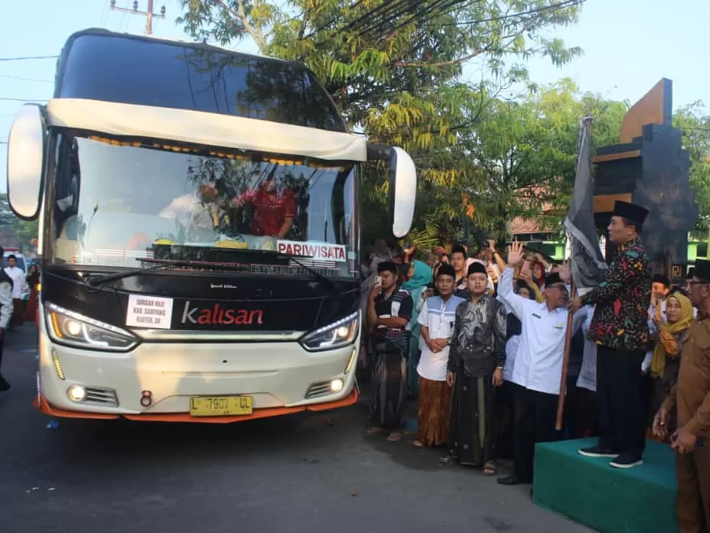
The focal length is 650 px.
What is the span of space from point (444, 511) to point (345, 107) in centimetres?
731

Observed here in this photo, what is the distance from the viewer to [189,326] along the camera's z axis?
499cm

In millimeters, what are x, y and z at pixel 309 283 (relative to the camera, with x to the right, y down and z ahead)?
(-376, 138, 5391)

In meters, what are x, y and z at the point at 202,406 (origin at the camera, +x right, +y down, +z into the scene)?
(-1.18, 1.08, 5.04)

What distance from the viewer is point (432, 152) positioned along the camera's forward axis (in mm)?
10112

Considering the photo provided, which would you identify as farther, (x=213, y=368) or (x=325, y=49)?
(x=325, y=49)

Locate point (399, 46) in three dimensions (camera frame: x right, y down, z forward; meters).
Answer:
(0.66, -3.29, 9.70)

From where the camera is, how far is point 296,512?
450 cm

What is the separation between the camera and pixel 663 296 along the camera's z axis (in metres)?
6.32

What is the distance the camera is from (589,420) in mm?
5581

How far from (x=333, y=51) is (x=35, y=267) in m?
8.55

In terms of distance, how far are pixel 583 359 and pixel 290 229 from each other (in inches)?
107

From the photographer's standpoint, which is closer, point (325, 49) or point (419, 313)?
point (419, 313)

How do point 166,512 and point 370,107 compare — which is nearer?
point 166,512

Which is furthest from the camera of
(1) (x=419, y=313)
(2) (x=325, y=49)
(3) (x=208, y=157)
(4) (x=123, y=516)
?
(2) (x=325, y=49)

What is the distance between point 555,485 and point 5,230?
7609 cm

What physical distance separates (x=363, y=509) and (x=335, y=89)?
7295mm

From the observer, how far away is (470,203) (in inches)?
414

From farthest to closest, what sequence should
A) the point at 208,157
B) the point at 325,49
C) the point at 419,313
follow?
the point at 325,49, the point at 419,313, the point at 208,157

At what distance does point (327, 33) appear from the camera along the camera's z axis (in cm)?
974

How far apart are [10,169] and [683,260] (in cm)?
724

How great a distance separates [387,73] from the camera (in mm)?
9608

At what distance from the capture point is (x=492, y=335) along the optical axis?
18.2 feet
